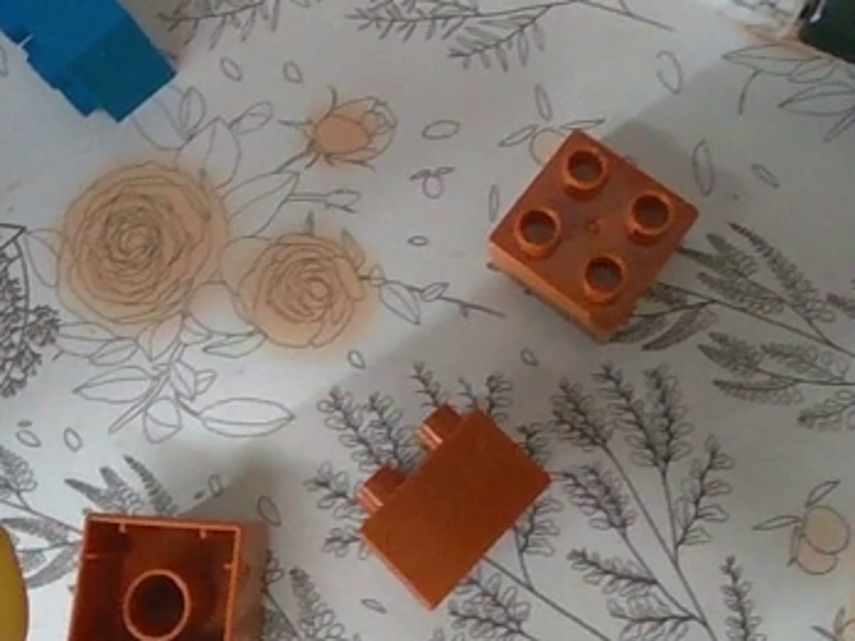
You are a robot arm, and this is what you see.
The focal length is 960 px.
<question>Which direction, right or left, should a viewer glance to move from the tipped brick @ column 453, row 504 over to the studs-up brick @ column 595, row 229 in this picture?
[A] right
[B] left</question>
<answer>A</answer>
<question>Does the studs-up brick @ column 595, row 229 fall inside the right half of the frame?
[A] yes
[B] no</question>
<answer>A</answer>
